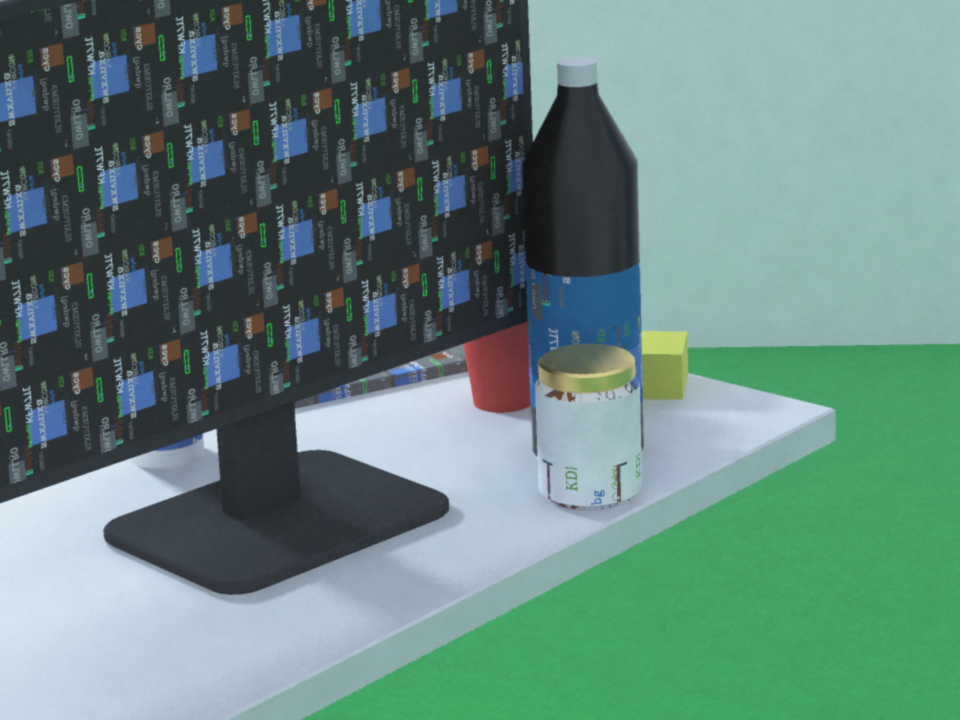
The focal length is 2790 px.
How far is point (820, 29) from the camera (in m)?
4.918
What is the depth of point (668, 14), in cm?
492.8
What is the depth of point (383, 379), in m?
2.337
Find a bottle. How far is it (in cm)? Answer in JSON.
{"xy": [581, 228], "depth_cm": 209.2}
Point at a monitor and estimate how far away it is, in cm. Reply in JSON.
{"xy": [248, 249], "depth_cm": 199.0}
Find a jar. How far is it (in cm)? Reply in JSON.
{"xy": [588, 426], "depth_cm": 204.8}
